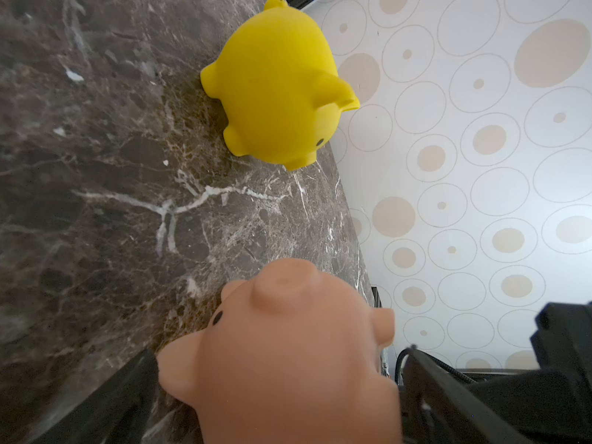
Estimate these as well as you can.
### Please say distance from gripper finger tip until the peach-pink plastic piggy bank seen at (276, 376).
0.005 m

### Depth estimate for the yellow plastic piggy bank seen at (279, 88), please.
0.183 m

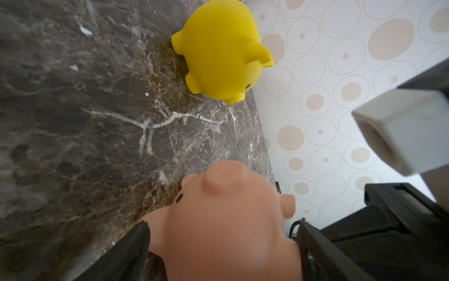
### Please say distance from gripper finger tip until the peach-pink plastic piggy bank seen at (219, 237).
0.010 m

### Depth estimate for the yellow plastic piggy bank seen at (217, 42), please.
0.177 m

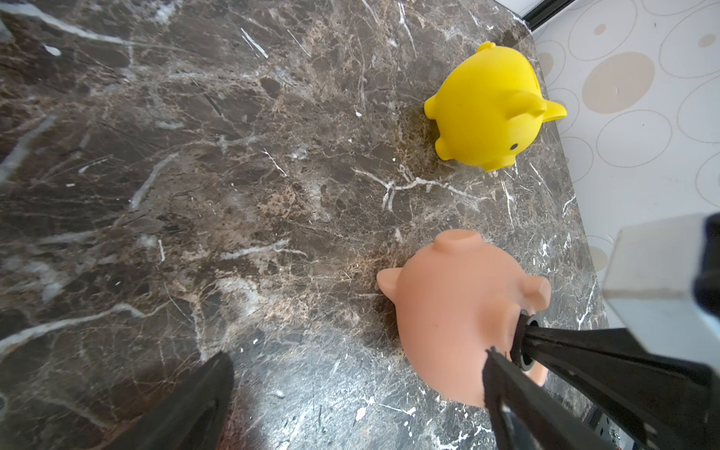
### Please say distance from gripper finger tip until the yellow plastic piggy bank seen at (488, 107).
0.256 m

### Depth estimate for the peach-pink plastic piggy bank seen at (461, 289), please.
0.165 m

